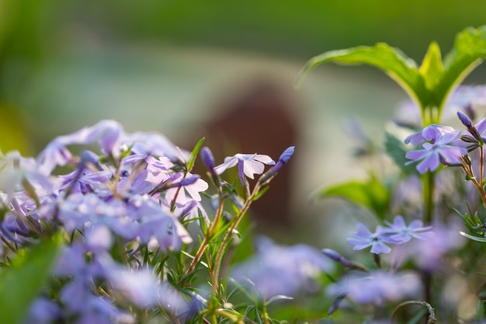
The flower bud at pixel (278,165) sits 33 centimeters from the camera.
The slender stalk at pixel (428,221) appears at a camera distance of 41 centimeters.
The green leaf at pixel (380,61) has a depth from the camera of 40 centimeters.
